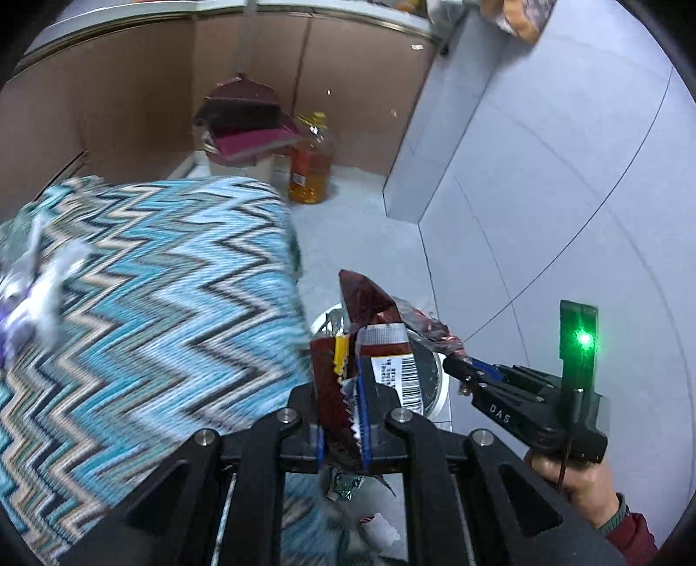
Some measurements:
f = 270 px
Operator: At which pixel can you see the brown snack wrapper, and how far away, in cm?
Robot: column 370, row 343, 13.8 cm
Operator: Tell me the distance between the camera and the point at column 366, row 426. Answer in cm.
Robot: approximately 7.6 cm
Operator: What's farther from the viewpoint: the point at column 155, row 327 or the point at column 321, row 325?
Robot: the point at column 321, row 325
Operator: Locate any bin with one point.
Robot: column 435, row 392
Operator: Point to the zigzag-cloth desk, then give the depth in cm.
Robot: column 152, row 314, 15.6 cm
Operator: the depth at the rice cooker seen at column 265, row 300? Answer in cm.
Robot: not found
